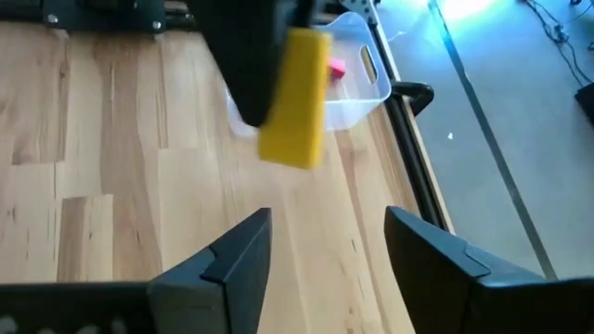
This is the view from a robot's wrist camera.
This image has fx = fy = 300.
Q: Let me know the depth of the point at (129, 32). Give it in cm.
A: Approximately 38.5 centimetres.
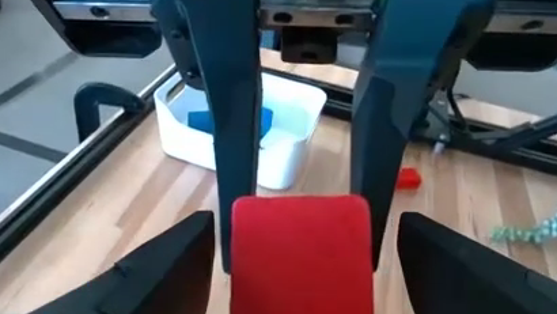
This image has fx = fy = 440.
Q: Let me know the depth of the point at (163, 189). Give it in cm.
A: Approximately 52.3 centimetres.
